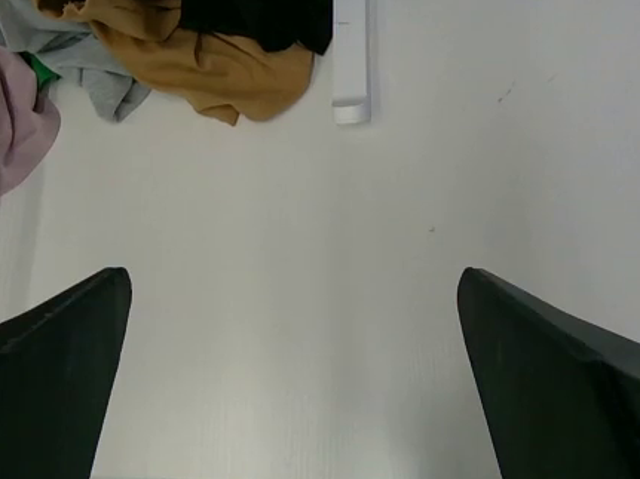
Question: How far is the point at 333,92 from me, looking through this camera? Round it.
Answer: 48cm

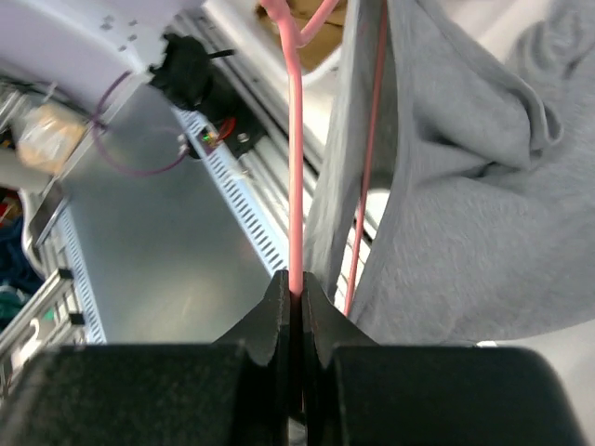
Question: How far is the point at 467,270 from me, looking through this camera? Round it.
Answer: 34cm

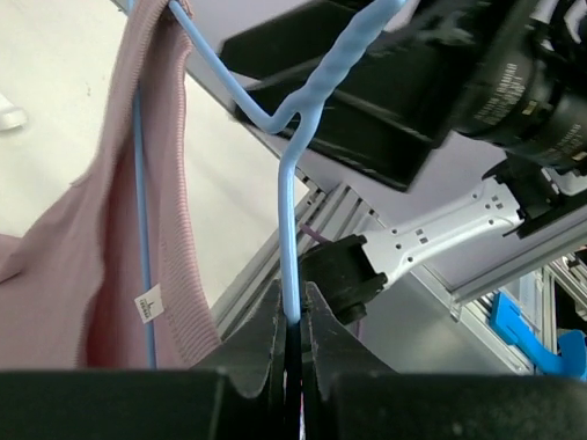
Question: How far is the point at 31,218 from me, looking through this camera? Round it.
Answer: 45cm

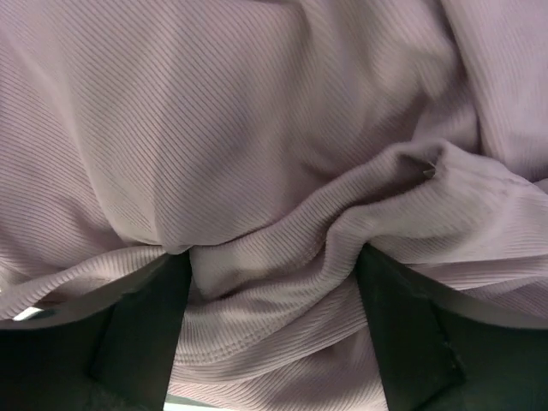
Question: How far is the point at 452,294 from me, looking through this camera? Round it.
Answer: 9cm

